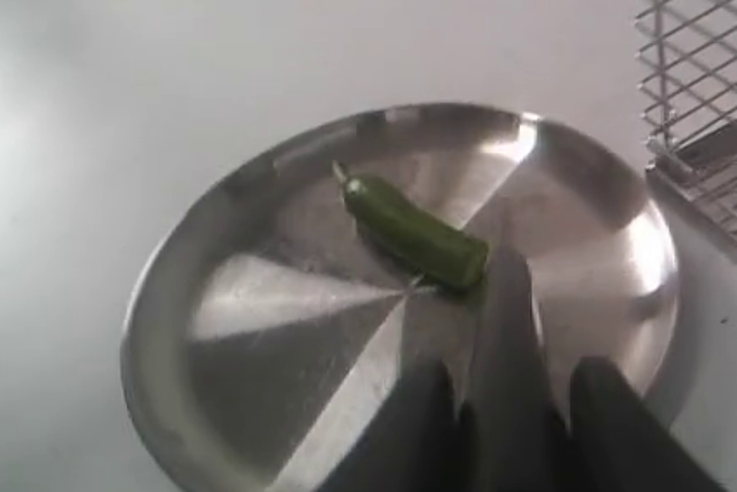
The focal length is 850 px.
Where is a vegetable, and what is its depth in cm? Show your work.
Pixel: (407, 228)
Opposite edges: (388, 252), (417, 206)
Span in the image = √((417 - 388)² + (252 - 206)²) = 54 px
Actual span ≈ 2.8 cm
Depth = focal length × actual span / span in the image = 850 × 2.8 / 54 = 44.1 cm
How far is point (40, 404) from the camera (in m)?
0.390
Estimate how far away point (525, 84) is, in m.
0.542
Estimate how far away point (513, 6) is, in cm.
61.5
